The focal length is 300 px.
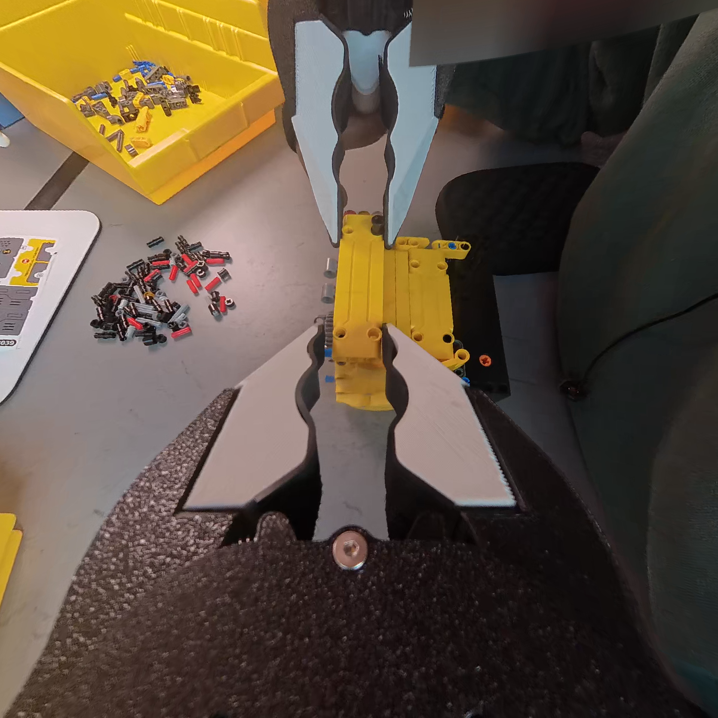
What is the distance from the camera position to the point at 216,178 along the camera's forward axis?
34.8 cm

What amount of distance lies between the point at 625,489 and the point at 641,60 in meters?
0.347

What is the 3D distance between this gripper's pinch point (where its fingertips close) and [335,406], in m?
0.097

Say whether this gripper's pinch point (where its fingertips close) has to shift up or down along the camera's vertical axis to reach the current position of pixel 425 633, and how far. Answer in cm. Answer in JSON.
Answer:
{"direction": "down", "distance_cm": 5.4}

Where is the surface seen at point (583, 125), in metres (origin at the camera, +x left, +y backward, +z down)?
(-0.240, -0.322, -0.250)

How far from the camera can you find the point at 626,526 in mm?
190

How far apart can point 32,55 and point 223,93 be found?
0.724ft

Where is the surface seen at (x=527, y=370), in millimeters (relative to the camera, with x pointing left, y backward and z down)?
(-135, -241, 9)

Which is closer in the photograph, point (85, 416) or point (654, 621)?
point (654, 621)

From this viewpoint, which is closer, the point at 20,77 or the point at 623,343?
the point at 623,343

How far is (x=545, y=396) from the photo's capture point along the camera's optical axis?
232 mm

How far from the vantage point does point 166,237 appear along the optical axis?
1.022ft

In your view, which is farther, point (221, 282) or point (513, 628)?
point (221, 282)

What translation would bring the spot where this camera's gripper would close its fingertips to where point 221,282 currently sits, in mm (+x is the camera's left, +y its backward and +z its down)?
(130, -133, -58)

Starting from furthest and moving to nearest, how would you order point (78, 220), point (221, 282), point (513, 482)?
point (78, 220), point (221, 282), point (513, 482)

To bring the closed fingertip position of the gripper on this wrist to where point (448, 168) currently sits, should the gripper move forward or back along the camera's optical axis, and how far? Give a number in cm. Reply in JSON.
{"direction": "forward", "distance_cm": 19.0}

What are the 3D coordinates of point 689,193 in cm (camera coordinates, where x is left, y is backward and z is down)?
(-16.2, -14.8, -8.1)

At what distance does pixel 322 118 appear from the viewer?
15.2 cm

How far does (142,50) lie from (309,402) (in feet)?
2.113

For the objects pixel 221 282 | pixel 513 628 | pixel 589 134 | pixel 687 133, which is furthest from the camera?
pixel 589 134

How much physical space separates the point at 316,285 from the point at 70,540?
25.6 cm

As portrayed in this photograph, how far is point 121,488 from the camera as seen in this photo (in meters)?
0.212

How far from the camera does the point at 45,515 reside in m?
0.206

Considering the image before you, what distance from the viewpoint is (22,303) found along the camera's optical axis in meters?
0.273

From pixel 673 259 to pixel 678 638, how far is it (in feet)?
0.620

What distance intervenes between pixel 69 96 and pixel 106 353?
42.4cm

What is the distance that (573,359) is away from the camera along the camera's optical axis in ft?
0.744
